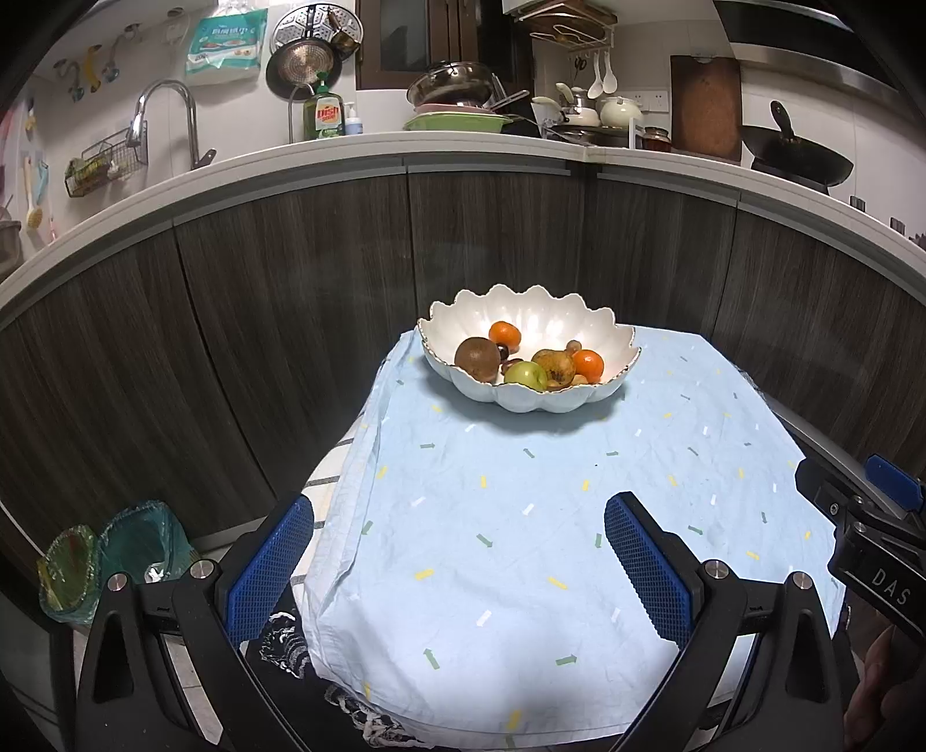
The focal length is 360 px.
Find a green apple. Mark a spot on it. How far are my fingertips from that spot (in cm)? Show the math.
Where the fingertips would meet: at (457, 485), depth: about 13.1 cm
Green apple: at (525, 372), depth: about 37.9 cm
Ahead = object depth - fingertip depth = 37.9 - 13.1 = 24.8 cm
Right of the fingertips: about 7.3 cm
Down from the fingertips: about -5.8 cm
Straight-line distance = sqrt(ahead^2 + right^2 + down^2) = sqrt(24.8^2 + 7.3^2 + (-5.8)^2) = 26.5 cm
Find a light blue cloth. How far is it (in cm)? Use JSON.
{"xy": [410, 591], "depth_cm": 22.8}
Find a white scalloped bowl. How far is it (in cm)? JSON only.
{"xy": [548, 322], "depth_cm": 53.6}
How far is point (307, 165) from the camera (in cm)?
42.8
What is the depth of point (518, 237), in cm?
69.3
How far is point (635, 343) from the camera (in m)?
0.536
